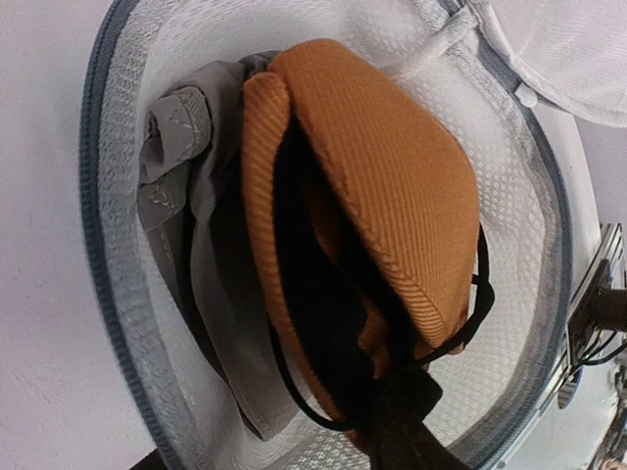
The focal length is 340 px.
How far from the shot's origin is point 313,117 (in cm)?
7.7

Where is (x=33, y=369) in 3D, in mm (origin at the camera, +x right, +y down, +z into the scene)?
(-151, 78, 132)

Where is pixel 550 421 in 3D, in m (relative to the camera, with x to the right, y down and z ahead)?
(0.343, 0.269, 0.328)

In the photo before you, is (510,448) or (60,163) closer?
(60,163)

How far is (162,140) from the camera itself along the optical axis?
7.7cm

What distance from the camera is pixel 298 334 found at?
0.08m

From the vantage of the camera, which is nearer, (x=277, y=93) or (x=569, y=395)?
(x=277, y=93)

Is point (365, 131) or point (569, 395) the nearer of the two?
point (365, 131)

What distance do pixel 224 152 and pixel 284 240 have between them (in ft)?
0.10

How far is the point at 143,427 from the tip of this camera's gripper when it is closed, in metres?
0.13

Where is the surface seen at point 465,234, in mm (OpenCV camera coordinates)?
(48, 1, 93)

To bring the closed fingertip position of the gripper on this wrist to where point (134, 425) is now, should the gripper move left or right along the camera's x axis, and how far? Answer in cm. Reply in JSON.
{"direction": "left", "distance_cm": 9.8}

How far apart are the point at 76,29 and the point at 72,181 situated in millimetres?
98

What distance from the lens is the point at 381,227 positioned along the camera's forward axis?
0.256 feet

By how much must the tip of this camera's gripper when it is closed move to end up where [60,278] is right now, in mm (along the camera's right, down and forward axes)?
(-129, -27, 50)

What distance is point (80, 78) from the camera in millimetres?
148

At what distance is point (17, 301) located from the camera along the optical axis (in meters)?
0.13

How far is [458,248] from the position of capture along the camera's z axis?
9.0 centimetres

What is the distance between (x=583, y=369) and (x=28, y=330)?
2.113 ft

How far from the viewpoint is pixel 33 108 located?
137mm

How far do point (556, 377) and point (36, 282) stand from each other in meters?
0.54

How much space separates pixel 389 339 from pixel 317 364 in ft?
0.07

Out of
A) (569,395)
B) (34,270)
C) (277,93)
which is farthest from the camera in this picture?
(569,395)

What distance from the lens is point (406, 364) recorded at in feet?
0.28

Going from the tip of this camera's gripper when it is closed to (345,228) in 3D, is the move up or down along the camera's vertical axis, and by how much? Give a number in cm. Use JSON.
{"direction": "up", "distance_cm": 5.3}

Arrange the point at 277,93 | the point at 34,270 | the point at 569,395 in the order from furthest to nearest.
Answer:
1. the point at 569,395
2. the point at 34,270
3. the point at 277,93

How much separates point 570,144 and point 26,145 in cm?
60.2
